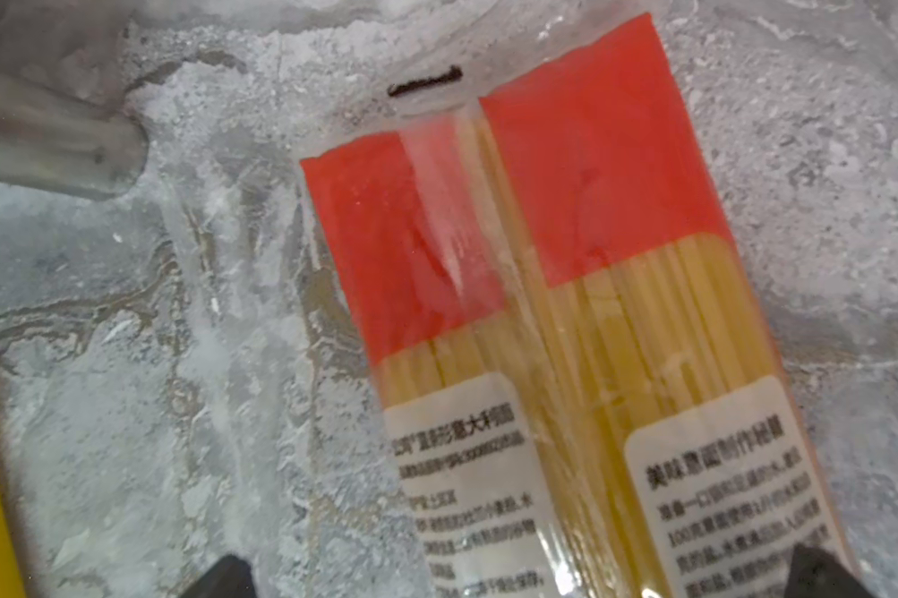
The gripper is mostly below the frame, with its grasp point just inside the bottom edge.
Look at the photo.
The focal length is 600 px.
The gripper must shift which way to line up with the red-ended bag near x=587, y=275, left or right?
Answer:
Right
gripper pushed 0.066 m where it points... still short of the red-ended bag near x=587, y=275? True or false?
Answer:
False
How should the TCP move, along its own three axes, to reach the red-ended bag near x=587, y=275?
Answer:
Right 0.013 m, then up 0.029 m, then forward 0.043 m
